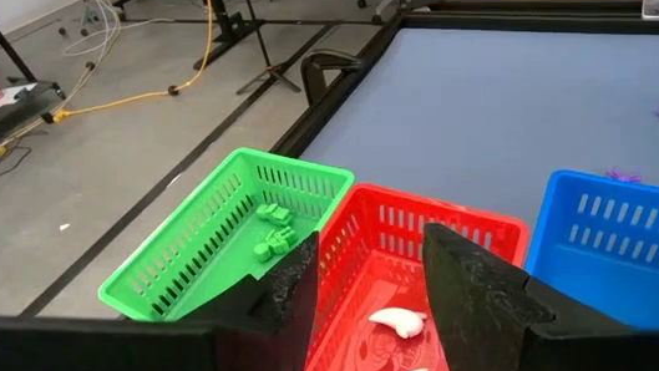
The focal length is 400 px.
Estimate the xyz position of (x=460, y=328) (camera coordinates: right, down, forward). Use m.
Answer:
(0.026, 0.029, 0.082)

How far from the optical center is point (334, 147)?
406mm

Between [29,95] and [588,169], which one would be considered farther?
[29,95]

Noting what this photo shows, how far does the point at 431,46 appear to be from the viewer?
1.690 feet

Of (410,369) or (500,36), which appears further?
(500,36)

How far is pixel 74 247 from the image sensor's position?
1600 mm

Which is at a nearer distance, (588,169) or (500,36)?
(588,169)

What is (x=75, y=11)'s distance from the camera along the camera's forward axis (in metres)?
3.88

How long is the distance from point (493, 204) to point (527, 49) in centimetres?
25.5

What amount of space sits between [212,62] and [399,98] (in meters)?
2.46

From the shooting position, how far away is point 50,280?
1.50 meters

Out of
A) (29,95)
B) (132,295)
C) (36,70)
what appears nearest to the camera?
(132,295)

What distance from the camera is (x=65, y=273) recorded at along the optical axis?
150.6 centimetres

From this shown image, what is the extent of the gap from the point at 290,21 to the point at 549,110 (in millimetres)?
2778

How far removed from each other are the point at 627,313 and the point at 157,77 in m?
2.86

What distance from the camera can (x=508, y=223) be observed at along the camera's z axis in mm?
233

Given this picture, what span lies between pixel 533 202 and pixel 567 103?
14.0cm

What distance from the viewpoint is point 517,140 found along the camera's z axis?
36.4 cm

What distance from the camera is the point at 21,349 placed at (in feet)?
0.12

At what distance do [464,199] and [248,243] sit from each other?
178 mm

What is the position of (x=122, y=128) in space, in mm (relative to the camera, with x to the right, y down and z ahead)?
(-1159, -318, 2229)

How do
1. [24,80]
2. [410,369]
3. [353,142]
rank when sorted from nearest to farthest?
[410,369] < [353,142] < [24,80]

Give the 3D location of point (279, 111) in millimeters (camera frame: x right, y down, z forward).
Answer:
(-254, -378, 2043)
